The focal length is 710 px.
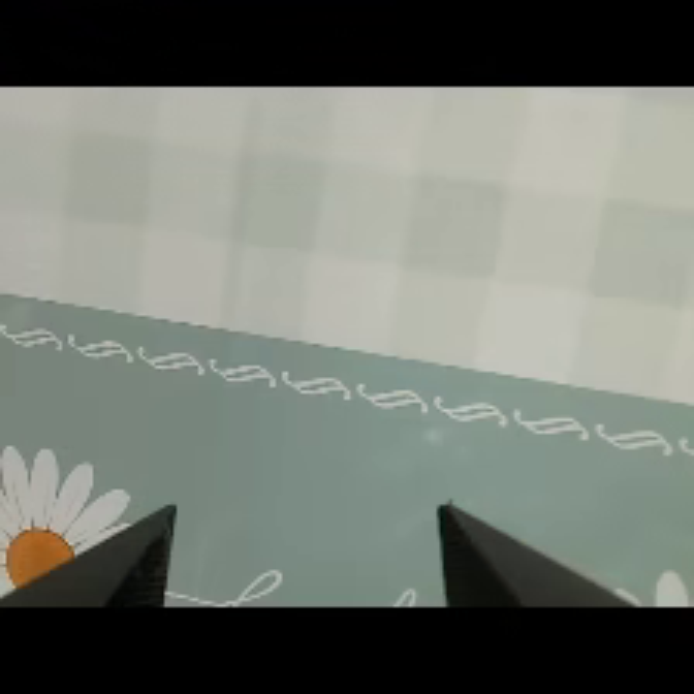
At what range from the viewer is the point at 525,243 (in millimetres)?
310

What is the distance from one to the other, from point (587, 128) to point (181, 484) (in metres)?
0.243

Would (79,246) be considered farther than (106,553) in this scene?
Yes

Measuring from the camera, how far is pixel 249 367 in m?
0.337

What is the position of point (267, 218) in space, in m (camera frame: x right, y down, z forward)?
(-0.015, -0.076, 0.324)

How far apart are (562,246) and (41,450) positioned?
26.6 cm

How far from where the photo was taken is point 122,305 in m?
0.341

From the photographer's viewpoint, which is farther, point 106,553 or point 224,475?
point 224,475

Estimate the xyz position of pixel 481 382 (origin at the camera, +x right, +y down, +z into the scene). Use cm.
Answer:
(8.2, -0.1, 32.2)

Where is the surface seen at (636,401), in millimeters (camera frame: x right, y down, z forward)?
(147, 7, 313)

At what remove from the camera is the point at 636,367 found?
31.1cm

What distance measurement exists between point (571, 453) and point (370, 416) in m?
0.092

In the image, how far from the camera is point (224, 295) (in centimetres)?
33.3

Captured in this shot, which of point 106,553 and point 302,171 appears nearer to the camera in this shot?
point 106,553

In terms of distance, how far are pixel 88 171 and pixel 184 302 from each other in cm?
7.5

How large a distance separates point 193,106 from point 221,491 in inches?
7.08

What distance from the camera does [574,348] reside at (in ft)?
1.028

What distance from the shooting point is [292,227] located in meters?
0.323

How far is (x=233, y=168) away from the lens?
0.323 meters

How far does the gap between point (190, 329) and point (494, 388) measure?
0.144 metres

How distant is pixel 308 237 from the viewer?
323 millimetres
